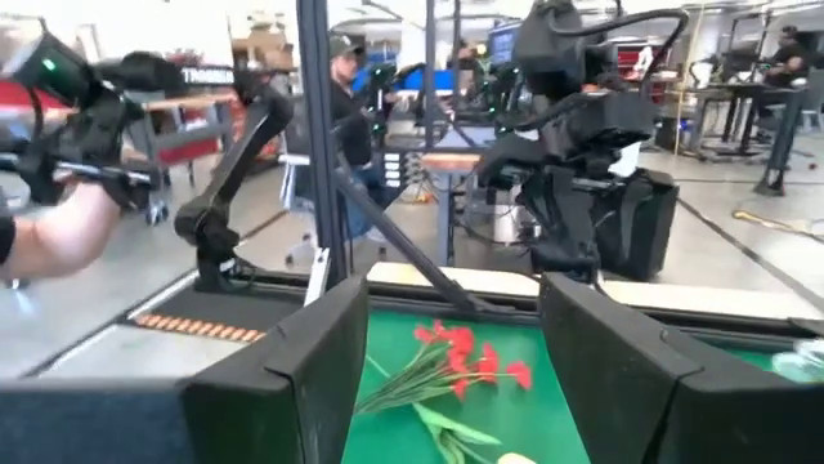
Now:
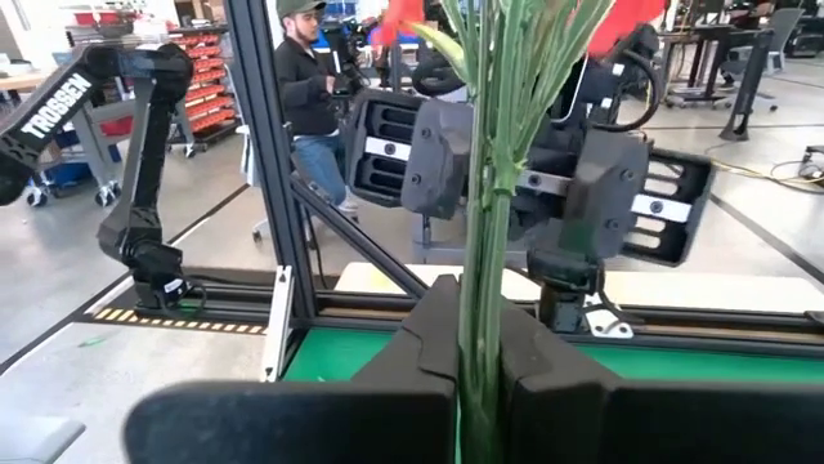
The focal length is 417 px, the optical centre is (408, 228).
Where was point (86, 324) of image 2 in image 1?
[129, 327]
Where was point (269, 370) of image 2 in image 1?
hidden
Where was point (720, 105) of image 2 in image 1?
[755, 160]
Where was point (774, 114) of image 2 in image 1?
[813, 172]
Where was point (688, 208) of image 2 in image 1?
moved
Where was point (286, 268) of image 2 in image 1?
[325, 250]
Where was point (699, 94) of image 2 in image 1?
[734, 149]
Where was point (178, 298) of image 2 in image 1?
[229, 278]
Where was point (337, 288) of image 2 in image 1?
[366, 279]
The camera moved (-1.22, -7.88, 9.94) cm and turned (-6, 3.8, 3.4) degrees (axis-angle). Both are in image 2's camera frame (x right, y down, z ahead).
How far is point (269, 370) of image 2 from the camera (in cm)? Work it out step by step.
In image 1: hidden, so can't triangulate
Estimated depth: about 52.8 cm
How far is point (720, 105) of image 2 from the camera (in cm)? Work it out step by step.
In image 1: (755, 160)
Lens distortion: small
With the camera's turn undone = (755, 160) rotated by (6, -3.8, -3.4) degrees = (713, 100)
Disparity in x = 713 - 720 = -7 px, too small to triangulate
Estimated depth: about 488.1 cm
